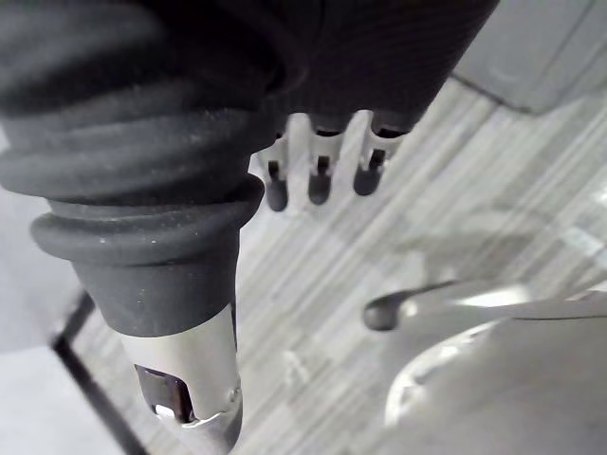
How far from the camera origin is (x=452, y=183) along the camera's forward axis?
0.520 meters

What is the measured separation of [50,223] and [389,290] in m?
0.551

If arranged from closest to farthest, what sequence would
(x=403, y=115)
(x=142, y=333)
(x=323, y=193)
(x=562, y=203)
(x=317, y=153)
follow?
1. (x=142, y=333)
2. (x=403, y=115)
3. (x=317, y=153)
4. (x=323, y=193)
5. (x=562, y=203)

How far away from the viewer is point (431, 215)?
0.529m

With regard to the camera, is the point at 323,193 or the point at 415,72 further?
the point at 323,193

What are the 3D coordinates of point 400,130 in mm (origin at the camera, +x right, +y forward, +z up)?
(42, 114, 43)

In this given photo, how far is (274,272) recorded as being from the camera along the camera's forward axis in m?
0.631

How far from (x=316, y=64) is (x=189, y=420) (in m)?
0.101

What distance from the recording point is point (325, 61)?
67 millimetres

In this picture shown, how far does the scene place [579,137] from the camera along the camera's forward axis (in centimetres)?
46.0

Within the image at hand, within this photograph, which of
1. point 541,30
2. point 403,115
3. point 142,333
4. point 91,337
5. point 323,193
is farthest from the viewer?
point 91,337

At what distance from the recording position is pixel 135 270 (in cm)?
5.7

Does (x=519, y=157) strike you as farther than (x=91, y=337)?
No

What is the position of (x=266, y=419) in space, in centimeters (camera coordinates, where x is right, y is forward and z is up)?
(-6.5, 62.3, -39.3)

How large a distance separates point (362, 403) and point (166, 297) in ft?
1.971

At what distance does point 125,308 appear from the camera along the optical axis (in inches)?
2.40

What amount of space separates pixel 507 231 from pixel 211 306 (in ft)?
1.857

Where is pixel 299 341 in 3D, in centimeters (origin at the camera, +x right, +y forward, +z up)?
(0.7, 60.5, -21.8)

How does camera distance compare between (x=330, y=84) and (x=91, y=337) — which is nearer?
(x=330, y=84)

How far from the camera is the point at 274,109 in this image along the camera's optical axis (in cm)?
7.3

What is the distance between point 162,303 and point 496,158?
0.597 m

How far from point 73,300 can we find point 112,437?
36.3 cm

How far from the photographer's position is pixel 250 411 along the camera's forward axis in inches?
25.07
